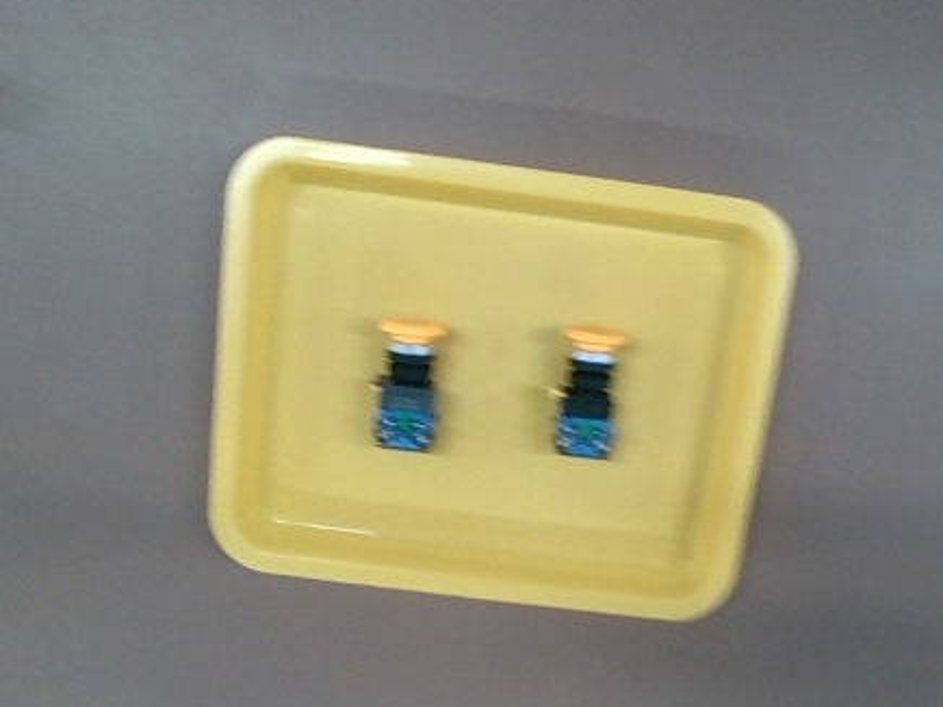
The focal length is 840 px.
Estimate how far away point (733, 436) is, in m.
0.522
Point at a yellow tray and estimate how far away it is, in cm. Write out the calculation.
Position in the image: (350, 239)
Edges: (218, 346), (766, 418)
Span in the image = sqrt((766 - 218)**2 + (418 - 346)**2) = 553 px
Real span ~ 33.5 cm
Depth = focal length * real span / span in the image = 840 * 33.5 / 553 = 50.9 cm
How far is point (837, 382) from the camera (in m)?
0.533
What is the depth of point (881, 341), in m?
0.528
